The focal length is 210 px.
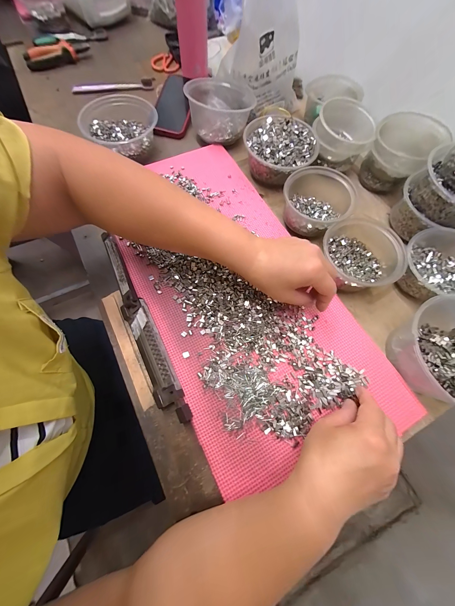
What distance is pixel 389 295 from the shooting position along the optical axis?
35.0 centimetres

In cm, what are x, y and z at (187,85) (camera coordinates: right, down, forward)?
(-7.9, -42.0, 41.1)

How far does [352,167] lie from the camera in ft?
1.41

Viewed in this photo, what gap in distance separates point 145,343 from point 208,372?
0.310 feet

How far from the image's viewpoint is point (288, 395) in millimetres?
270

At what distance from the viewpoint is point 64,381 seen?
0.25 m

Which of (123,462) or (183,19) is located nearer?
(123,462)

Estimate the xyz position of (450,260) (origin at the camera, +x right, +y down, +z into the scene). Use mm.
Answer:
(350, -66, 339)

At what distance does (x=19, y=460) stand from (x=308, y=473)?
0.26m

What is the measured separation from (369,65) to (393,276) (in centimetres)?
49.2

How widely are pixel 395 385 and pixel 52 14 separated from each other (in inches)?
45.72

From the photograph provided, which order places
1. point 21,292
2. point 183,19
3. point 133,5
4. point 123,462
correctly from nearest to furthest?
point 21,292 < point 123,462 < point 183,19 < point 133,5

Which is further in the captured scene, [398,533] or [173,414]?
[398,533]

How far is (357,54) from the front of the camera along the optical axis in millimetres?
454

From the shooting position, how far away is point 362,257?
1.157 ft

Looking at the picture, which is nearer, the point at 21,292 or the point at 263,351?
the point at 21,292

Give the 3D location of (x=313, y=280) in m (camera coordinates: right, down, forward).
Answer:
(0.094, -0.023, 0.232)

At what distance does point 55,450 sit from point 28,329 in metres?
0.12

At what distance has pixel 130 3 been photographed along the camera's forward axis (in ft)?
1.98

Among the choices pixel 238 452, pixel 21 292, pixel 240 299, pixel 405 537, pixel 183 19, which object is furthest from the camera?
pixel 405 537

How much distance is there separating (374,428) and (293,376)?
0.325 ft

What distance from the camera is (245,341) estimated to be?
0.954 ft

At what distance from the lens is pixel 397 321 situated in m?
0.33
